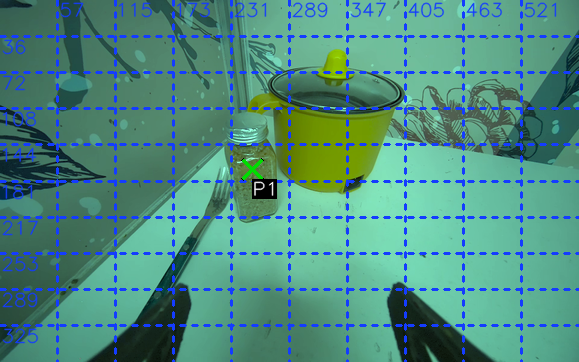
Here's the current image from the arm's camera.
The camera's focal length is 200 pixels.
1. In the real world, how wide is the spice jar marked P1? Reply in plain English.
That'd be about 1.9 inches.
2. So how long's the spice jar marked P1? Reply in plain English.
It's 4.7 inches long.
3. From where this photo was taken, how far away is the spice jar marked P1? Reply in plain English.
8.1 inches from the camera.
